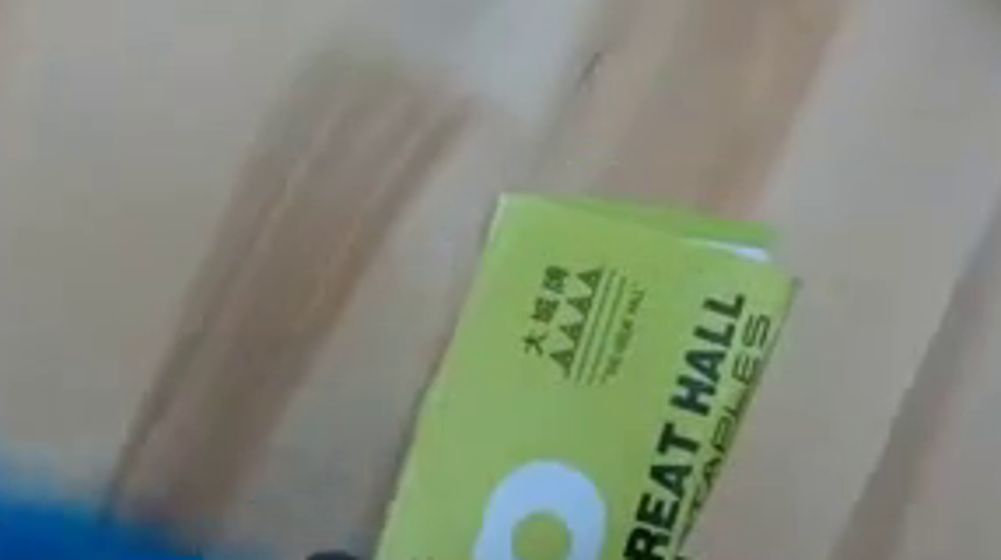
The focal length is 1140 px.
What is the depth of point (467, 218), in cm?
21.4
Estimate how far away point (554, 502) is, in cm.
10.1
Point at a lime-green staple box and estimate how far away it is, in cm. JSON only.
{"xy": [628, 295], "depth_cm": 10.2}
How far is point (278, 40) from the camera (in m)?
0.206
